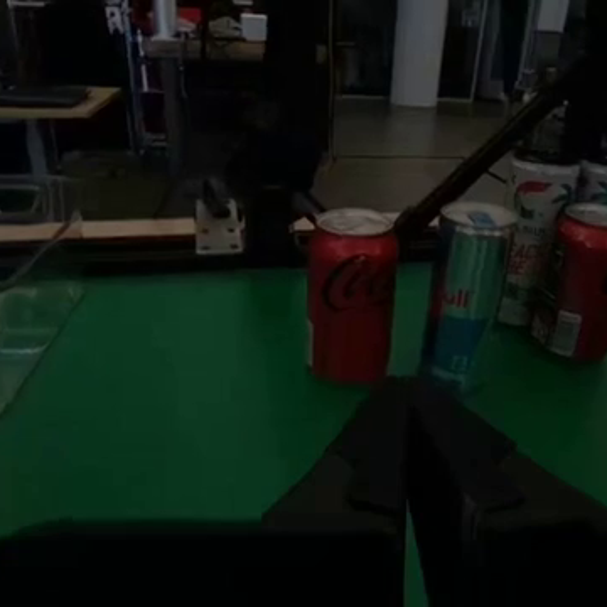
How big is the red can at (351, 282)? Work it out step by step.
Physical size ≈ 12.6 cm
Endpoints: (347, 382), (355, 210)
Size in the image = √((355 − 347)² + (382 − 210)²) = 172 px
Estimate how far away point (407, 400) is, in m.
0.092
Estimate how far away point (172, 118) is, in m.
2.433
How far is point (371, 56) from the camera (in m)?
5.098
